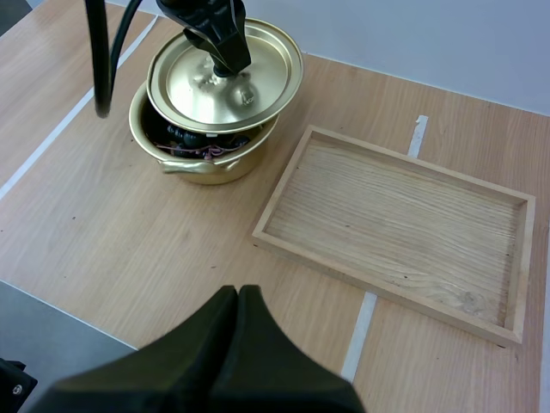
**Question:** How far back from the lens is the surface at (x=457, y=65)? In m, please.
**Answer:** It's about 0.423 meters away.

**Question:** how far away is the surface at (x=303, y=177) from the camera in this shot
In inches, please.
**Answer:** I'd estimate 15.3 inches.

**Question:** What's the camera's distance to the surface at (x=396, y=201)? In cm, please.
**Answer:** 37.1 centimeters, roughly.

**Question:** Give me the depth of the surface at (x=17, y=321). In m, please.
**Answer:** Roughly 0.332 meters.

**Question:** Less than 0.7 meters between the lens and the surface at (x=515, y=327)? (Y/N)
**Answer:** Y

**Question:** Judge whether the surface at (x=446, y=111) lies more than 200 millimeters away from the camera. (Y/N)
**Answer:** Y

